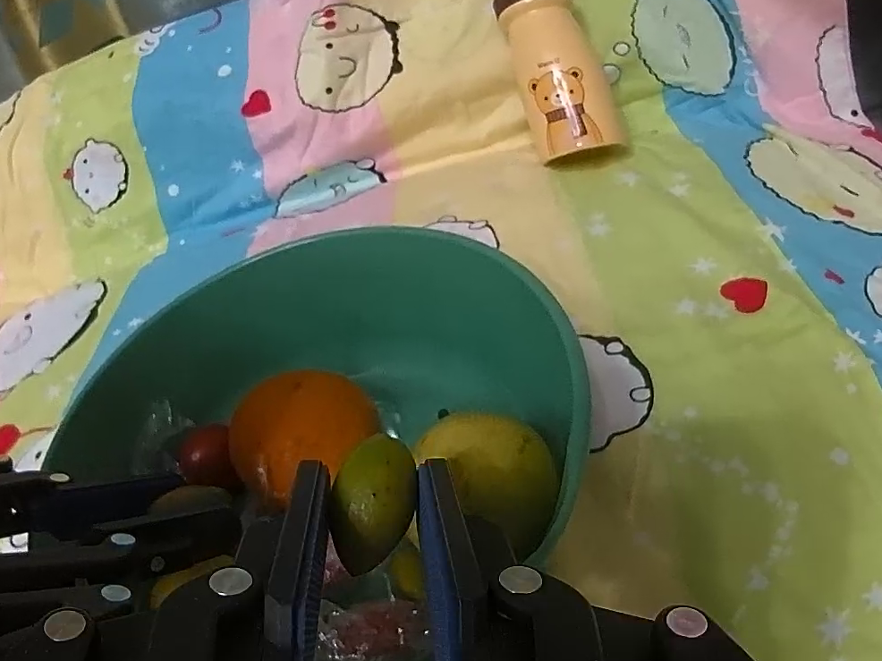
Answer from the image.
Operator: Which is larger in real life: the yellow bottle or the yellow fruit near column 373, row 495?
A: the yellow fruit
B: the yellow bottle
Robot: B
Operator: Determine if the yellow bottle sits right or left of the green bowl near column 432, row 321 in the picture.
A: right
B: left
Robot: A
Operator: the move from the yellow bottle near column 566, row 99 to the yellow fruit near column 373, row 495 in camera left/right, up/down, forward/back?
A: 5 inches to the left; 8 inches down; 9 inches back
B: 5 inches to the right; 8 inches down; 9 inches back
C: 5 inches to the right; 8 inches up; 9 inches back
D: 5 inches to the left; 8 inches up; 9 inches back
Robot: A
